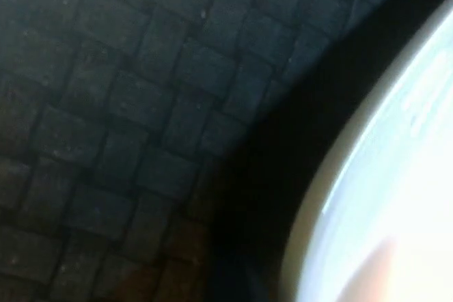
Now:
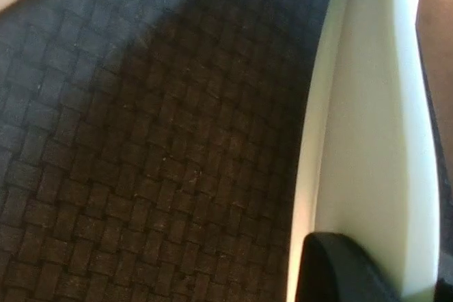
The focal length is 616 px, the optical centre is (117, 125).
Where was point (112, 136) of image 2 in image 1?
[324, 107]
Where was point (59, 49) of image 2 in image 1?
out of view
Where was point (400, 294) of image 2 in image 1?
on the gripper
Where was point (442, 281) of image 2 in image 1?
on the gripper
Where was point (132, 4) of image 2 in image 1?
out of view
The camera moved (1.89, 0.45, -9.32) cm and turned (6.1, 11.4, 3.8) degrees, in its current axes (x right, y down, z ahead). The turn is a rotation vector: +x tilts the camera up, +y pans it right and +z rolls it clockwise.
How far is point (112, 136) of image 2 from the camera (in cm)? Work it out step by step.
Same point in image 1: (324, 107)
Lens distortion: small
With the camera's turn undone = (324, 107) rotated by (-6.1, -11.4, -3.8) degrees = (195, 163)
Parallax in x = 195 − 112 = 83 px
Pixels from centre = 195 − 117 = 78 px
Depth = (focal length × move right − pixels from centre × move ahead) ÷ parallax = (616 × 1.89 − 78 × (-9.32)) ÷ 83 = (1164.24 − (-726.96)) ÷ 83 = 1891.2 ÷ 83 = 22.8 cm
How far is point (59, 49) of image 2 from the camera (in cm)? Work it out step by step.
Same point in image 1: out of view, so can't triangulate
Estimated depth ≈ 21.3 cm
